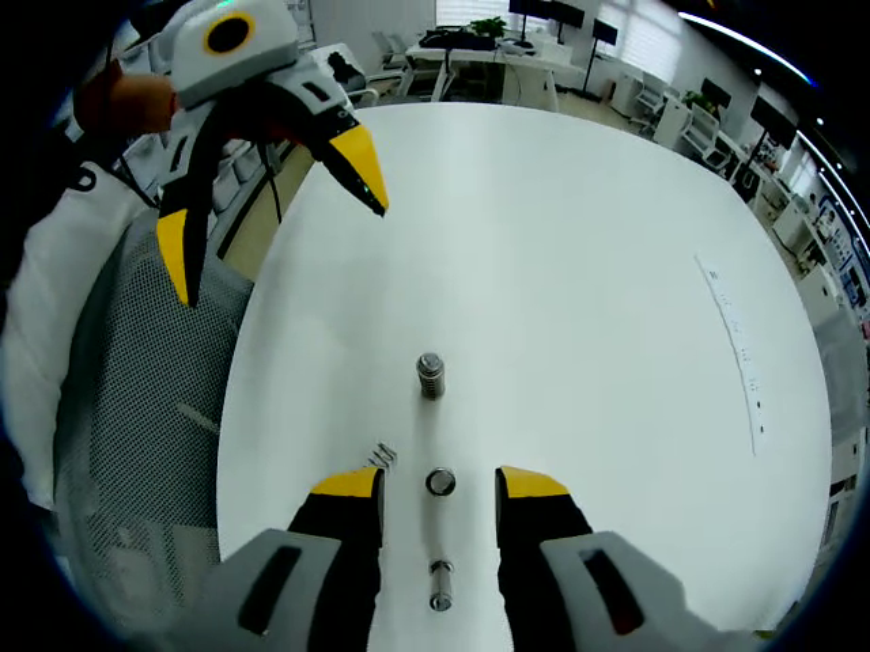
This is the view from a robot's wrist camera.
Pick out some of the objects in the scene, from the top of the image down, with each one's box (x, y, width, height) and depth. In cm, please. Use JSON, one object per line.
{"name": "white office desk", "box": [218, 103, 613, 549], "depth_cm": 24.2}
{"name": "metal cylinder", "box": [416, 352, 30, 47], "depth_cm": 15.7}
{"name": "metal spring", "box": [368, 443, 29, 28], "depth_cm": 18.5}
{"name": "metal cylinder", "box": [425, 467, 32, 30], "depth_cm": 13.0}

